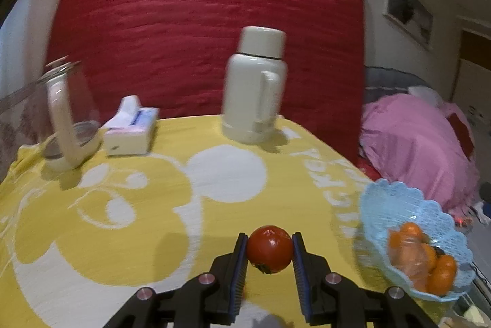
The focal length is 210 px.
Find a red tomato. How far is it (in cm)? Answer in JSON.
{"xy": [268, 249], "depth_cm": 11.0}
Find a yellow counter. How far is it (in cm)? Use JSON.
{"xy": [101, 233], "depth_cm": 19.3}
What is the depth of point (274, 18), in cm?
77.8
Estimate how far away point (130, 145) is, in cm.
32.0
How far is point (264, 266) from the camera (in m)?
0.11
